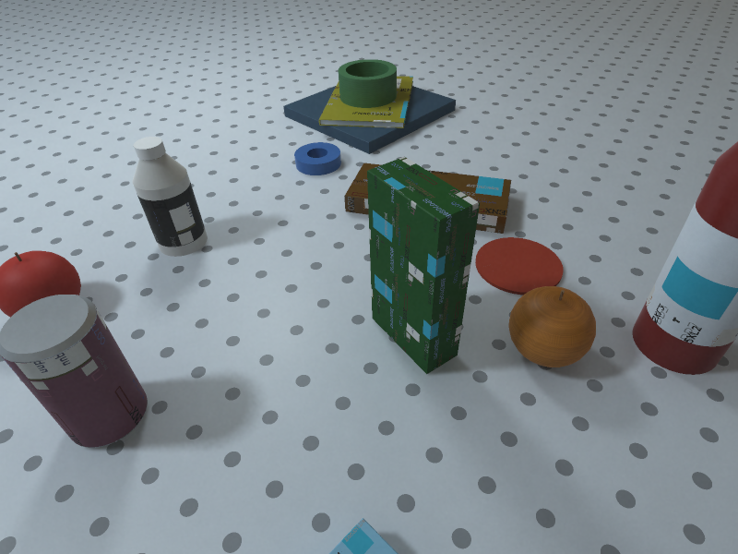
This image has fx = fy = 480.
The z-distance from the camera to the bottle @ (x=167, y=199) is 21 inches.
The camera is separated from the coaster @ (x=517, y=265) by 22 inches.
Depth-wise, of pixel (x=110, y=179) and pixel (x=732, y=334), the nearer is pixel (x=732, y=334).
